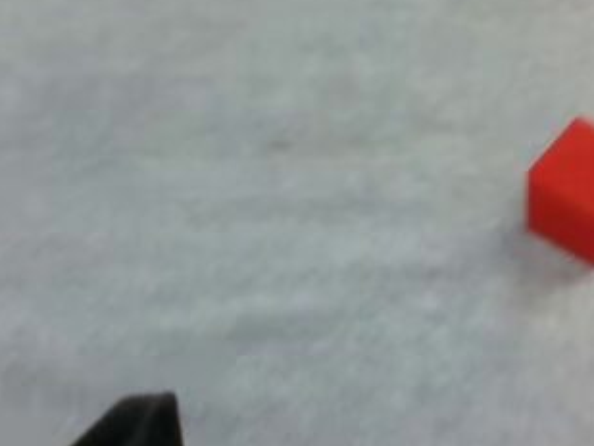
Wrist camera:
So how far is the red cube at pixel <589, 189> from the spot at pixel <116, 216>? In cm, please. It comes to 22 cm.
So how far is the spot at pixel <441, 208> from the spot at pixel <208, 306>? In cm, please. It comes to 11 cm.
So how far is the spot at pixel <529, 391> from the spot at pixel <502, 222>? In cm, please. It comes to 9 cm.
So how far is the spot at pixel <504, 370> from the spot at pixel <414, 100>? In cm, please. It comes to 16 cm.
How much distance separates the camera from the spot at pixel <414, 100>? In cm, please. I'd estimate 58 cm.
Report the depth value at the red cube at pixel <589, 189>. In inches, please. About 19 in from the camera.
